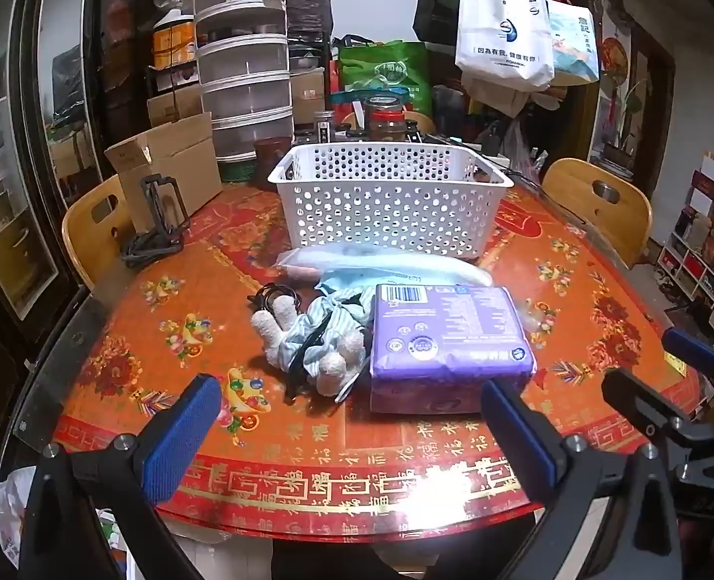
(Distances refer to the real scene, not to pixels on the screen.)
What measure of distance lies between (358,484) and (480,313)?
164 millimetres

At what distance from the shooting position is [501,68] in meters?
0.642

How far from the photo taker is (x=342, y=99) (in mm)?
1067

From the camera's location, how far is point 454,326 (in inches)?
8.65

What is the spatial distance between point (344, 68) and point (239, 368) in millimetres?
1277

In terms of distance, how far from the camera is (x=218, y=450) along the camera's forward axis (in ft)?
0.701

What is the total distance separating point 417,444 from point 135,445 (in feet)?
0.704

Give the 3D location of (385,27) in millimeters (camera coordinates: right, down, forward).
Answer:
(150, -1286, 1083)

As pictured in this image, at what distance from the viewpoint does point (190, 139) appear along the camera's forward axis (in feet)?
1.635

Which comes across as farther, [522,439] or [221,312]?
[221,312]

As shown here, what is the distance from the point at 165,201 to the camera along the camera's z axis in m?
0.471

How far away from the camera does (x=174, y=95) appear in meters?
0.853

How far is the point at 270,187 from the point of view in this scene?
0.636m

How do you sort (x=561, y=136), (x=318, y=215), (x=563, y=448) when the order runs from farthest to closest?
(x=561, y=136) → (x=318, y=215) → (x=563, y=448)

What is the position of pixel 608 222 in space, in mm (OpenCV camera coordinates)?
(731, -194, 648)

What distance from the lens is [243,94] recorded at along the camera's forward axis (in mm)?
576

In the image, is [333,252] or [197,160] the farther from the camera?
[197,160]

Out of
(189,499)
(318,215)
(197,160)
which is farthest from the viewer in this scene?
(197,160)

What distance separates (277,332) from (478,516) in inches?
8.95

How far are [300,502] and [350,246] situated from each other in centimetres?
26.3

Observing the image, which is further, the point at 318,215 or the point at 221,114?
the point at 221,114

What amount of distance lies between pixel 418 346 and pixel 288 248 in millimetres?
302

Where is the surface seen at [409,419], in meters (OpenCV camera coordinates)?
(0.045, 0.110, 0.243)
